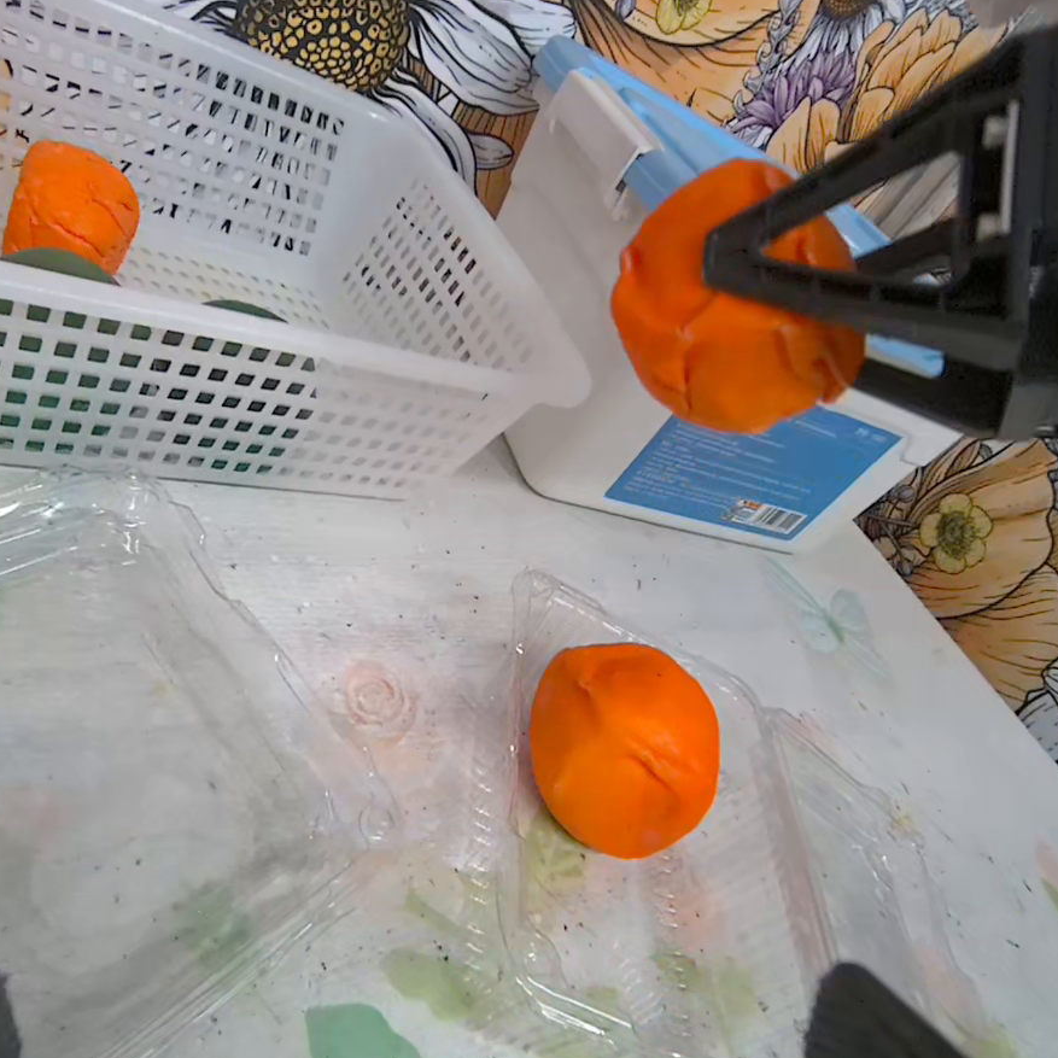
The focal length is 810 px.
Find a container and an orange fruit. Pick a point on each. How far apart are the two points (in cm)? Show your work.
Container: at (613, 152), depth: about 41.5 cm
Orange fruit: at (621, 715), depth: about 30.6 cm
Offset across the image: about 25.1 cm
Depth offset = 41.5 - 30.6 = 10.9 cm
Distance = sqrt(offset across the image^2 + depth offset^2) = sqrt(25.1^2 + 10.9^2) = 27.4 cm
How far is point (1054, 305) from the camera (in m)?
0.185
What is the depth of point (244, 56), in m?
0.448
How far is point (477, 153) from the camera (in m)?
0.569
